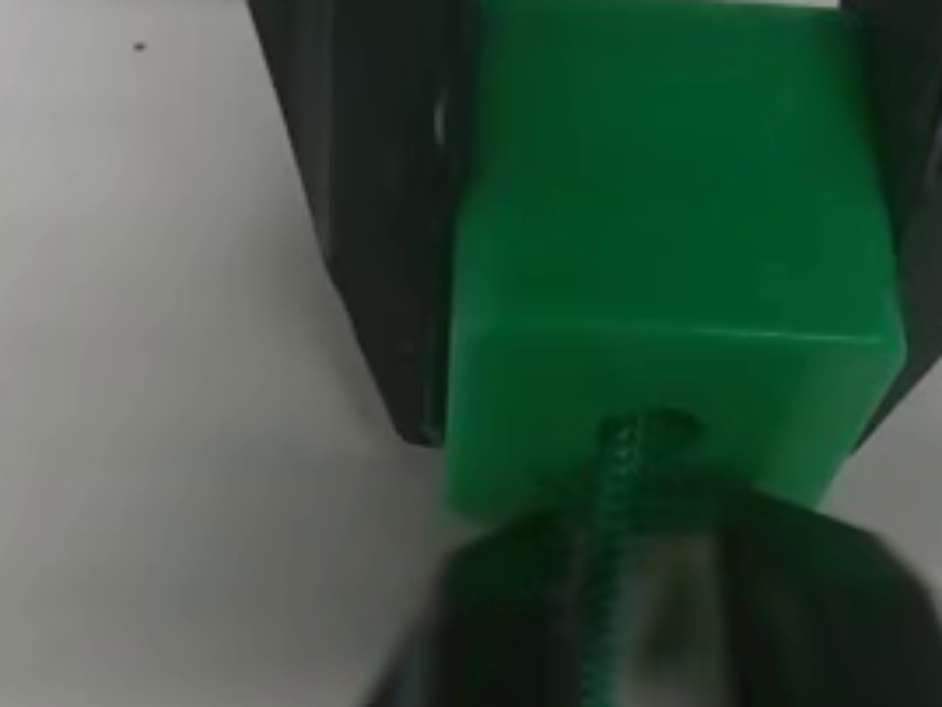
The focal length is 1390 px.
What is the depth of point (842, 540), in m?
0.085
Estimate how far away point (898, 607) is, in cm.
7.8
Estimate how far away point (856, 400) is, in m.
0.087
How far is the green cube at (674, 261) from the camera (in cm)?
8.5
